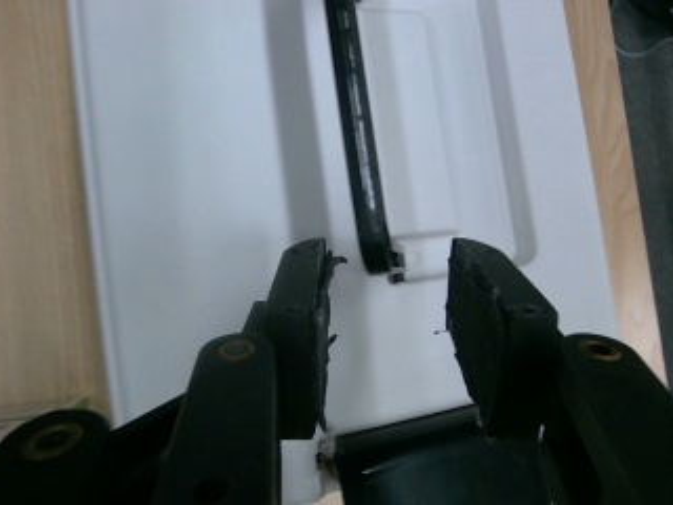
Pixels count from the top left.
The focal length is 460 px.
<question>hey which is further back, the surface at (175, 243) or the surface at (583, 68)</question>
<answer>The surface at (583, 68)</answer>
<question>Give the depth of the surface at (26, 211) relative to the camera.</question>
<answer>Approximately 25.3 cm</answer>
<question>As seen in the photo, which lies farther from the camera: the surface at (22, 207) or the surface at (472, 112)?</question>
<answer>The surface at (22, 207)</answer>
